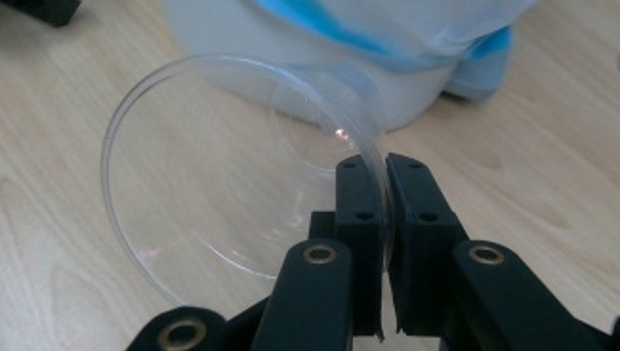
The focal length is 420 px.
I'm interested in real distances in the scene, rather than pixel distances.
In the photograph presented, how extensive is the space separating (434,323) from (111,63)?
25.3 cm

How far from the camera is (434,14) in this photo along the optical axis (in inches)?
5.77

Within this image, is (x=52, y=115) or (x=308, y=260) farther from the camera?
(x=52, y=115)

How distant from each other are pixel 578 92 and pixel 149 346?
318 millimetres

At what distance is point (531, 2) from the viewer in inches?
6.57

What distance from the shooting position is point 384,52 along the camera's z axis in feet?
0.562

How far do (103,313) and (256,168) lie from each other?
3.80 inches

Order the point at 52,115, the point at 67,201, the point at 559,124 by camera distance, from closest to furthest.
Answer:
the point at 67,201, the point at 52,115, the point at 559,124

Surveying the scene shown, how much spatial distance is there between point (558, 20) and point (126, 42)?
320 millimetres

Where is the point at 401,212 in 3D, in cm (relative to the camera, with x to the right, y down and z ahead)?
(1.9, 0.8, 8.4)

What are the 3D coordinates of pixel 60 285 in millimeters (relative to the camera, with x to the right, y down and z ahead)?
(-114, 50, 197)

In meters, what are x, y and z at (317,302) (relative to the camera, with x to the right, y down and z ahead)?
(0.001, 0.019, 0.061)

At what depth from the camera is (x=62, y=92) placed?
9.82 inches

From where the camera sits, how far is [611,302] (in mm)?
209

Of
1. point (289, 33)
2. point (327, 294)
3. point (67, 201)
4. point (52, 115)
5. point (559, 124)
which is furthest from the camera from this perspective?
point (559, 124)

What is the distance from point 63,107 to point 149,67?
5.3 cm

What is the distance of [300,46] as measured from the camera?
0.187 m

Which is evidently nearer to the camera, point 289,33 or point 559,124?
point 289,33

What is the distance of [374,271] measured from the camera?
0.263 ft

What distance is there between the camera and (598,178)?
9.68 inches

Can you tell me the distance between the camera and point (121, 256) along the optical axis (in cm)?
20.5

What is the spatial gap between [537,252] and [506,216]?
0.082 feet
